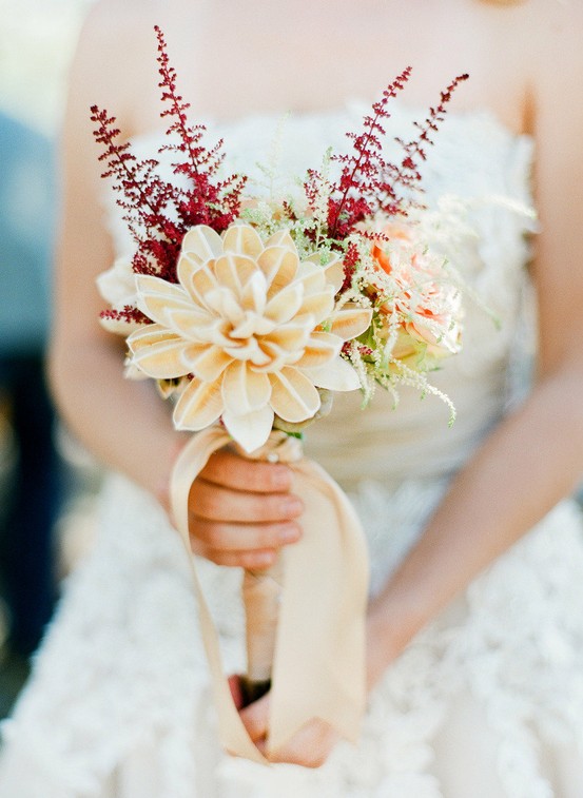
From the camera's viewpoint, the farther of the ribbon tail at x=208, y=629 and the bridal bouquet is the ribbon tail.
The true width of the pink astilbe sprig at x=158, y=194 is 0.08 metres.
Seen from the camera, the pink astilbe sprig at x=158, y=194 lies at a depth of 0.81 metres.
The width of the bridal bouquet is 0.21 metres.
